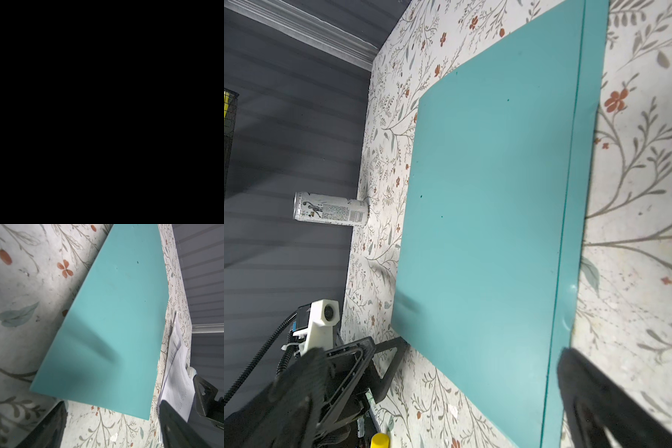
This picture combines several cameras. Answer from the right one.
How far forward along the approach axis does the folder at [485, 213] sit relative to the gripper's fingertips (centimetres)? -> 15.1
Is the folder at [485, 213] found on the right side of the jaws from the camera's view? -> yes
